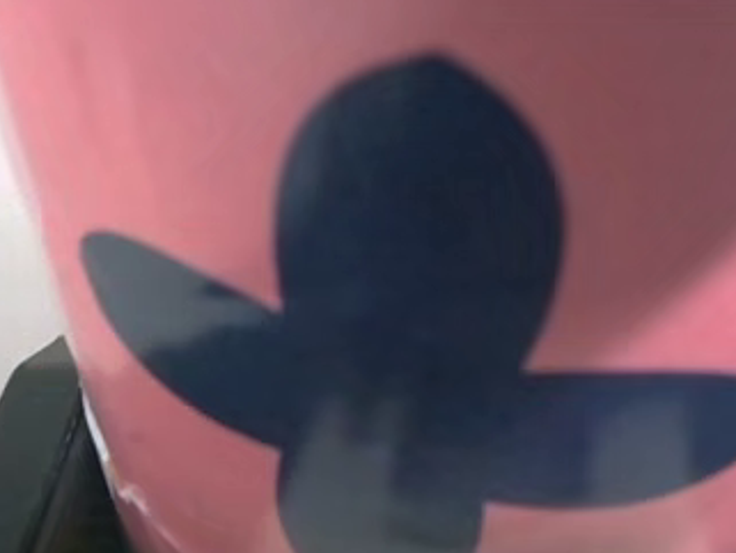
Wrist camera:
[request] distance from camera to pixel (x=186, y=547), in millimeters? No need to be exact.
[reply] 62
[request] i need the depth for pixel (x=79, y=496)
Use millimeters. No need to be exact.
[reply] 64
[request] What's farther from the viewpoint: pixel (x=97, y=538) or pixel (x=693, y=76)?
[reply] pixel (x=97, y=538)
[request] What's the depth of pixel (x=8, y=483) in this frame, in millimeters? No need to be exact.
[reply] 62
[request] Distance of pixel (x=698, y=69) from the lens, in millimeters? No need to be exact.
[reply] 42
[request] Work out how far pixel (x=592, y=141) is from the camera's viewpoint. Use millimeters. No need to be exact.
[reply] 44
